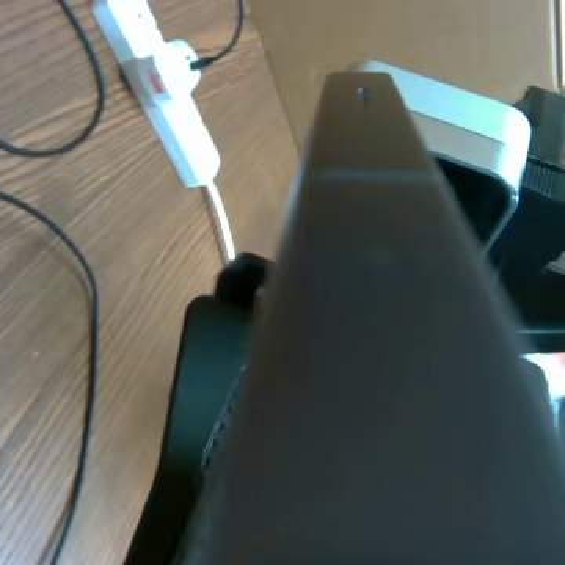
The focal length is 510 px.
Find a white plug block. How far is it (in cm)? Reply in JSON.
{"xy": [154, 61], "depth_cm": 49.3}
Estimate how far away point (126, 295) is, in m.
0.487
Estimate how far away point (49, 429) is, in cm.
39.3
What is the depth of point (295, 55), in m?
0.820
